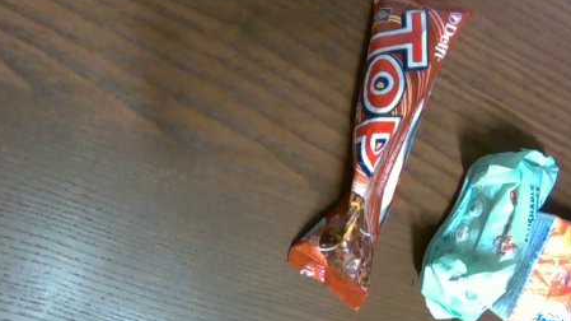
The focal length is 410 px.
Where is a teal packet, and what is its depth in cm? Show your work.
Pixel: (476, 249)
Opposite edges: (441, 319), (525, 150)
Size in pixels = √((525 - 441)² + (319 - 150)²) = 189 px
True size ≈ 11.0 cm
Distance from the camera = focal length × true size / size in pixels = 410 × 11.0 / 189 = 23.9 cm
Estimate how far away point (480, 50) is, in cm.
25.4
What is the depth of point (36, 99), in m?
0.216
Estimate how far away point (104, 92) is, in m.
0.221
